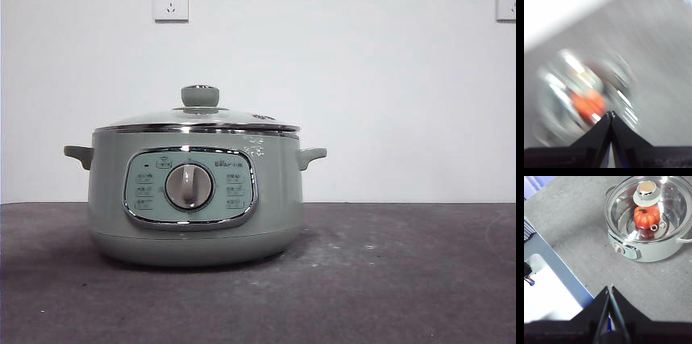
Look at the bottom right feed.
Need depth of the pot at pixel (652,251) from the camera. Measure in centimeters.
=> The range from the camera to the pot at pixel (652,251) is 41.6cm.
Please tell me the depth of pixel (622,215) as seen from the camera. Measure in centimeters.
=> Pixel (622,215) is at a depth of 53.9cm.
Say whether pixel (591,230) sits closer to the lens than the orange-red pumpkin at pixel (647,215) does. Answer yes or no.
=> no
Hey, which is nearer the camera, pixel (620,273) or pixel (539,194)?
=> In the depth comparison of pixel (620,273) and pixel (539,194), the closer one is pixel (620,273).
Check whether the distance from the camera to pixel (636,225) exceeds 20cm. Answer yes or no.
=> yes
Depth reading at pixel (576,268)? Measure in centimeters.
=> Relative to the camera, pixel (576,268) sits at a depth of 55.6cm.
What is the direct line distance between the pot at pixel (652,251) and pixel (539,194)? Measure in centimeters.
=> The segment joining the pot at pixel (652,251) and pixel (539,194) has a length of 63.1cm.
